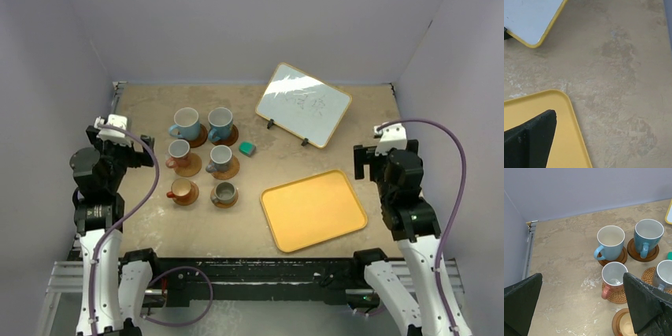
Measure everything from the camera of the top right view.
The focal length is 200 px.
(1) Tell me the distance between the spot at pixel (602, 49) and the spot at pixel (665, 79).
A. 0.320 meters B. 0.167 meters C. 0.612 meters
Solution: B
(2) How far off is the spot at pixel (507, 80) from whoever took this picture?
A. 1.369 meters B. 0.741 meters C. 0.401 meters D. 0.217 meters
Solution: C
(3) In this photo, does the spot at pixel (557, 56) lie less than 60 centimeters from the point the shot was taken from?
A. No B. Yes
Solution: B
